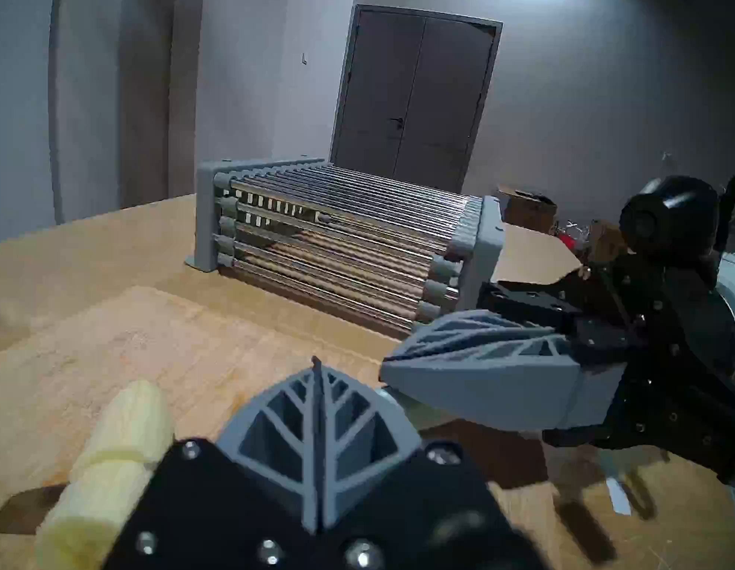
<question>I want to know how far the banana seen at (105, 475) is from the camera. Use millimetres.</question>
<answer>84mm</answer>
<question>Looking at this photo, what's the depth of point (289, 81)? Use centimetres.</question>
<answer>292.6cm</answer>
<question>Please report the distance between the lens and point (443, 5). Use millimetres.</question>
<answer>3494mm</answer>
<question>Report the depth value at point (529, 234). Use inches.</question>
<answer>28.8in</answer>
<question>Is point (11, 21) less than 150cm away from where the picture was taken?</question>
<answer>yes</answer>
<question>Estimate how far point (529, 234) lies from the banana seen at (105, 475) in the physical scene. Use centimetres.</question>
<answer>77.5cm</answer>
